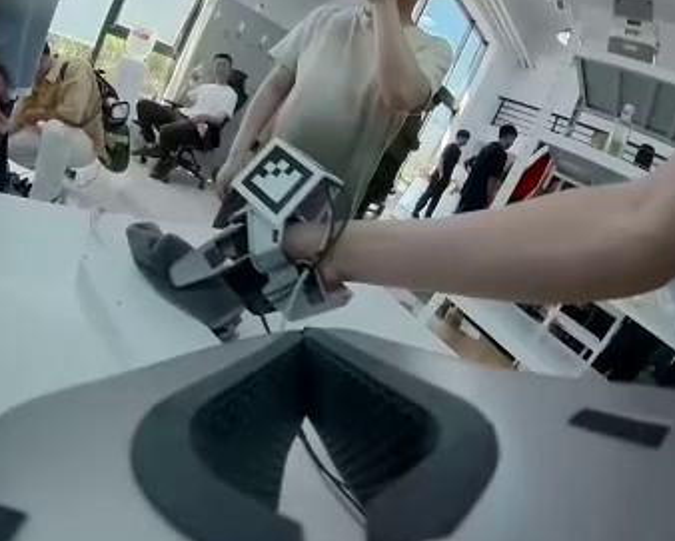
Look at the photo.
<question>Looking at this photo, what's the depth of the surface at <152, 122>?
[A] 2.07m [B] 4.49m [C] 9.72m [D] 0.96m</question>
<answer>A</answer>
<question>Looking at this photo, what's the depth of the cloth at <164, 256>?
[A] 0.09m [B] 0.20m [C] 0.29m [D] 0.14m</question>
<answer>C</answer>
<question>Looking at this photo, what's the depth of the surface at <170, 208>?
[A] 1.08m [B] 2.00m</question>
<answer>B</answer>
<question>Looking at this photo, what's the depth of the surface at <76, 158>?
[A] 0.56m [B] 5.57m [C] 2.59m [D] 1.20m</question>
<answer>D</answer>
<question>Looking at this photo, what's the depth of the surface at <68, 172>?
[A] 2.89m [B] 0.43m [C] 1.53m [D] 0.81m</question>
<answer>C</answer>
